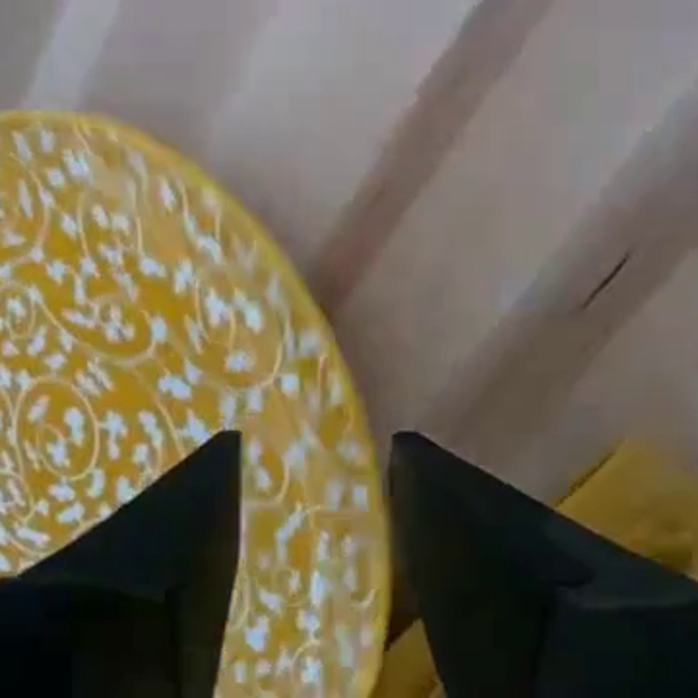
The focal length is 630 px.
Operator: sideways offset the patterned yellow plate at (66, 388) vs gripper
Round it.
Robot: left 7cm
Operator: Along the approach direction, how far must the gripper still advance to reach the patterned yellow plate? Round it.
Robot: 8cm
